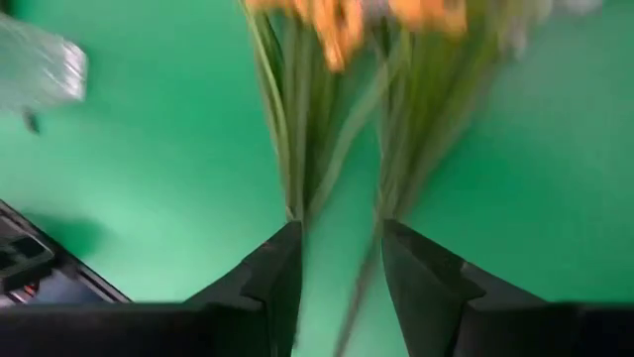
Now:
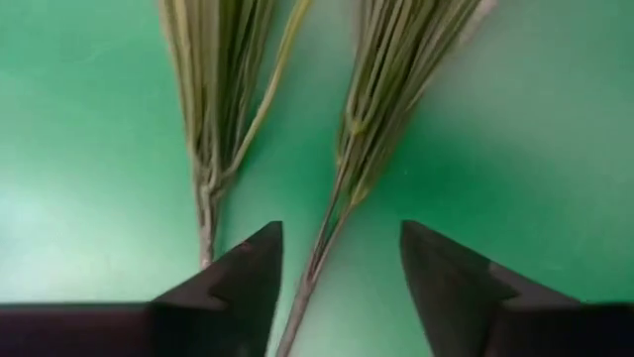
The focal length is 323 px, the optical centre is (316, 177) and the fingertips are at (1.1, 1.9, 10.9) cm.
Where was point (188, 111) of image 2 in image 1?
[285, 178]
